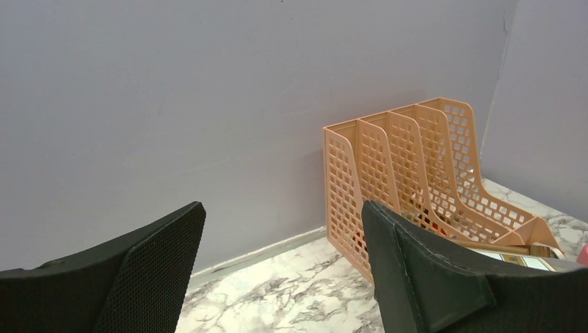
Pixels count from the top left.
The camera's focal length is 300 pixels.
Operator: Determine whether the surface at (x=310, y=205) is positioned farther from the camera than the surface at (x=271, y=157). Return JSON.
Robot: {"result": true}
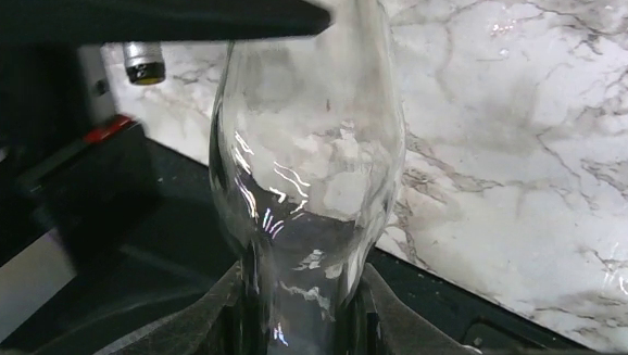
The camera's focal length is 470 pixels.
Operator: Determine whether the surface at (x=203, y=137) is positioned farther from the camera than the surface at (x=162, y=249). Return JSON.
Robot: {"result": true}
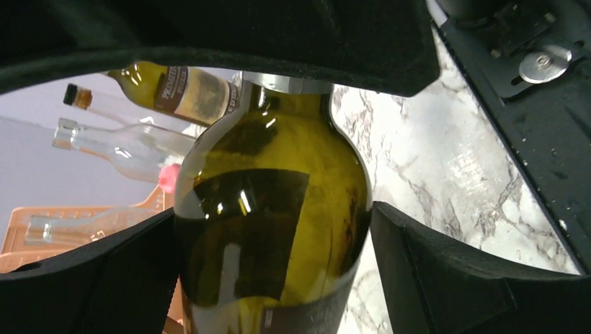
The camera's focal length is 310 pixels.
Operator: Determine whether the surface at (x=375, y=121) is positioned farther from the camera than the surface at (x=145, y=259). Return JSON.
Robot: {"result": true}
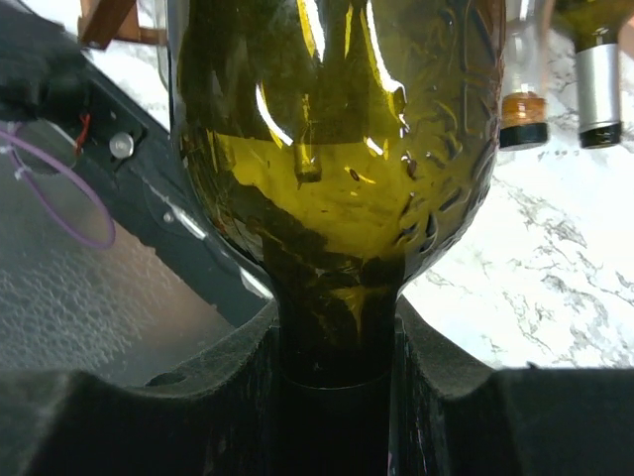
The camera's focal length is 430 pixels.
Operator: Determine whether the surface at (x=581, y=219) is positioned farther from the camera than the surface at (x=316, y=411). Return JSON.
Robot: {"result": true}
